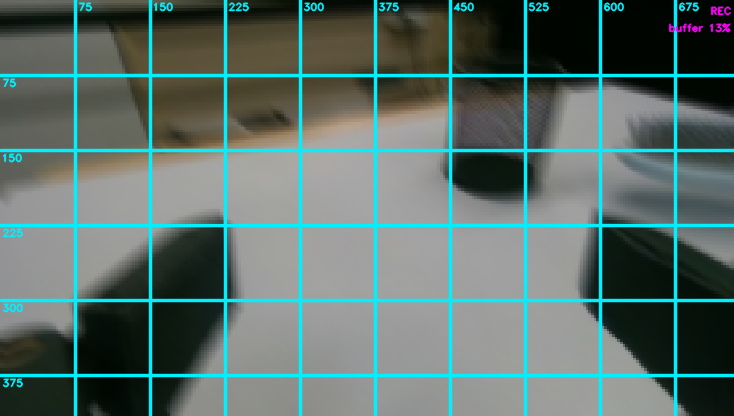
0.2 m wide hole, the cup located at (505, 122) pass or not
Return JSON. {"value": true}
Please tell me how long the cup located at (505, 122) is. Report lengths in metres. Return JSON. {"value_m": 0.126}
